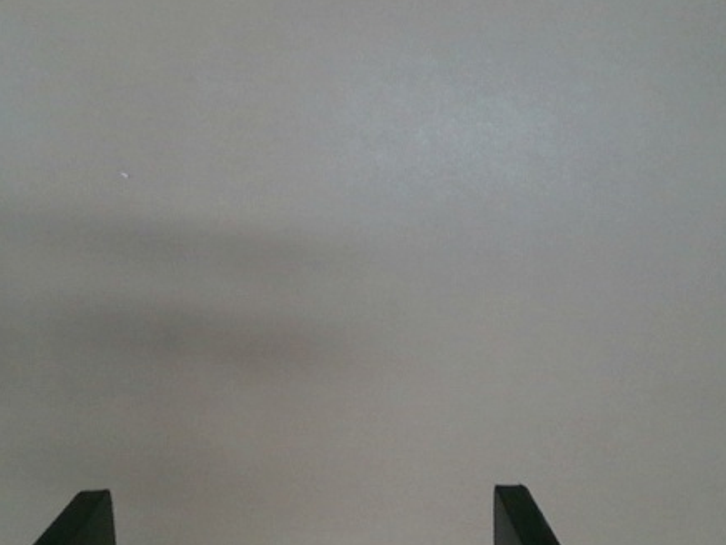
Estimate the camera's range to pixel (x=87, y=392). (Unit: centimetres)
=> Maybe 57.0 centimetres.
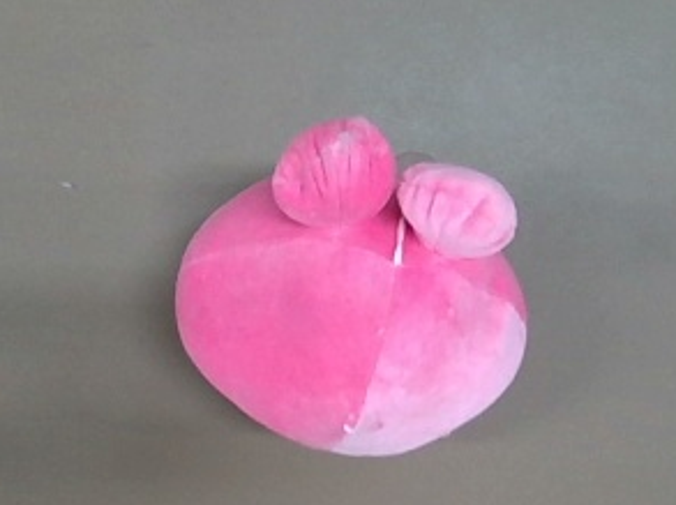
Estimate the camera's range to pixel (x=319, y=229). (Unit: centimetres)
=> Maybe 41.9 centimetres.
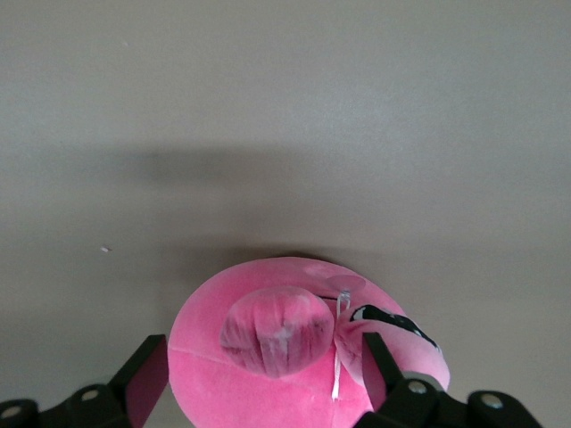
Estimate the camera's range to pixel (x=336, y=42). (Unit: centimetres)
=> Maybe 27.5 centimetres.
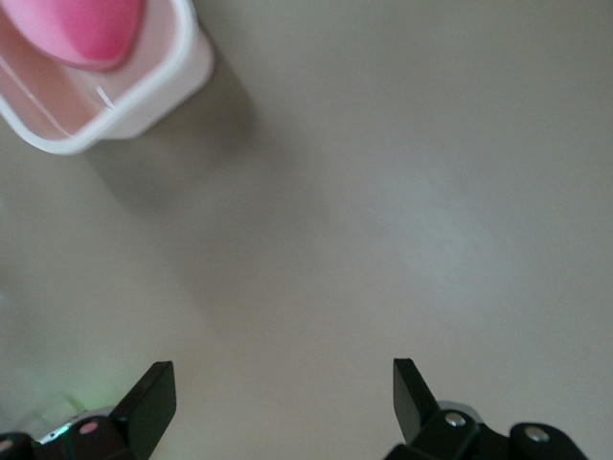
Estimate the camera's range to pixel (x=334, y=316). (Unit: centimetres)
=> Maybe 54.9 centimetres.
